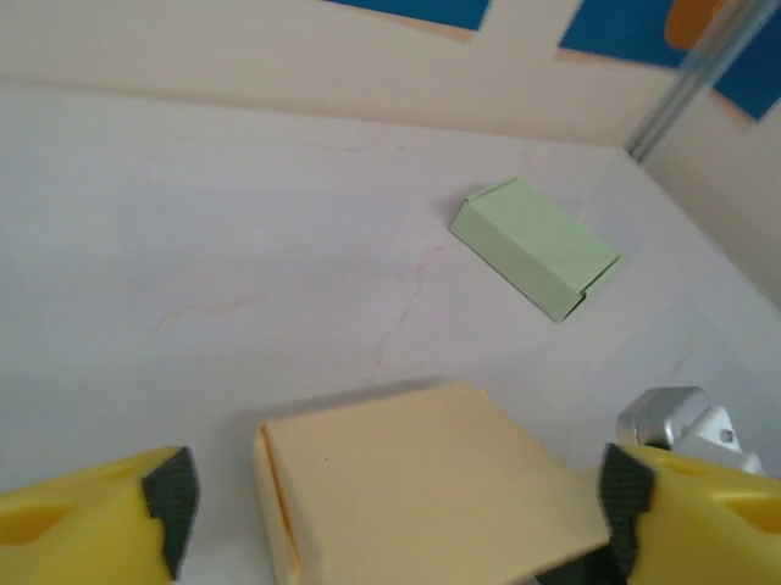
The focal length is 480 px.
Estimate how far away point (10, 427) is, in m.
0.27
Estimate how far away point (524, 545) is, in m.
0.22
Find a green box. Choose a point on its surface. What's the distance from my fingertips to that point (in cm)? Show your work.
Where the fingertips would meet: at (399, 470), depth ≈ 9.4 cm
Green box: at (552, 258), depth ≈ 46.0 cm
Ahead = object depth − fingertip depth = 46.0 − 9.4 = 36.6 cm
Right of the fingertips ≈ 15.3 cm
Down from the fingertips ≈ -6.6 cm
Straight-line distance = √(ahead² + right² + down²) = √(36.6² + 15.3² + (-6.6)²) = 40.2 cm
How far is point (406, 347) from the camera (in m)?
0.39
